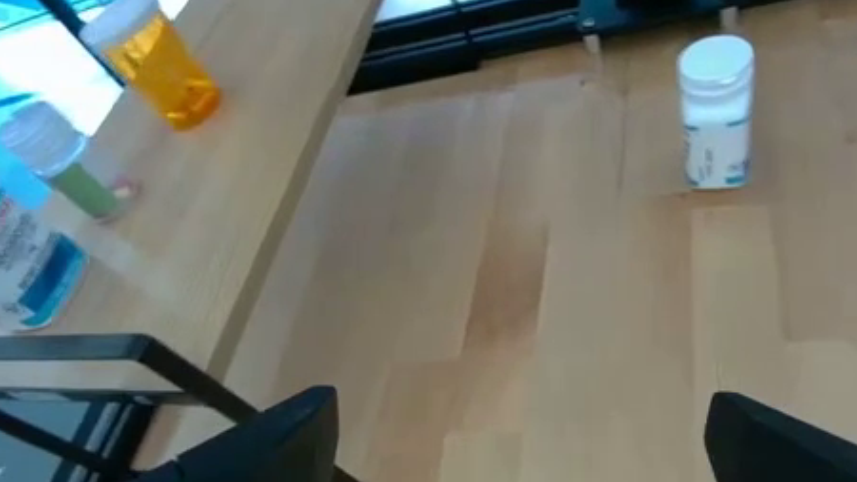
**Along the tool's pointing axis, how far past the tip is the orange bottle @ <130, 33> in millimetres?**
274

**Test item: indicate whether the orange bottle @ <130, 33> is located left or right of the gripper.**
left

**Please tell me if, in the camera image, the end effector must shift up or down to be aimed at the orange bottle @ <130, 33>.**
up

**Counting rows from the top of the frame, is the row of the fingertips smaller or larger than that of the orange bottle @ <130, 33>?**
larger

